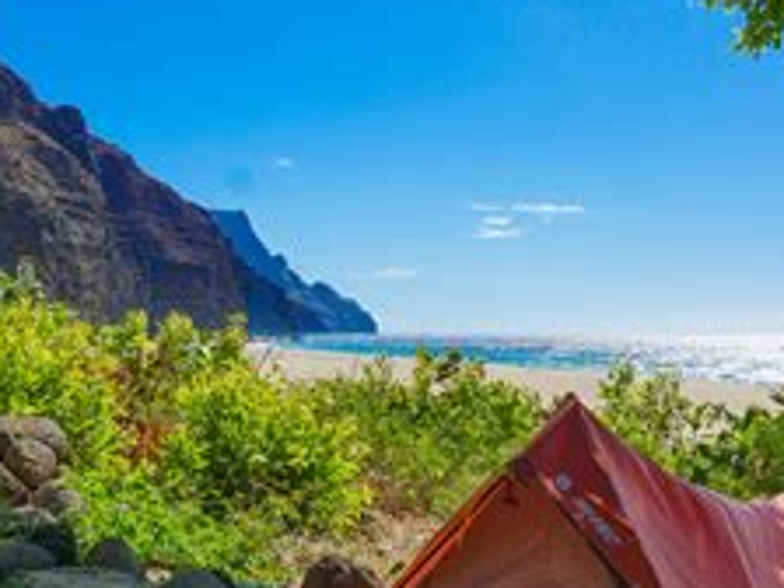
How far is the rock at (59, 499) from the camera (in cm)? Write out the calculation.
Endpoints: (36, 489), (81, 511)
Real span ≈ 35.8 cm
Span in pixels = √((81 - 36)² + (511 - 489)²) = 50 px
Focal length ≈ 960 px
Distance = focal length · real span / span in pixels = 960 · 35.8 / 50 = 687.4 cm
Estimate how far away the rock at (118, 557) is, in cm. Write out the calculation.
Endpoints: (86, 554), (144, 568)
Real span ≈ 35.4 cm
Span in pixels = √((144 - 86)² + (568 - 554)²) = 60 px
Distance = focal length · real span / span in pixels = 960 · 35.4 / 60 = 566.4 cm
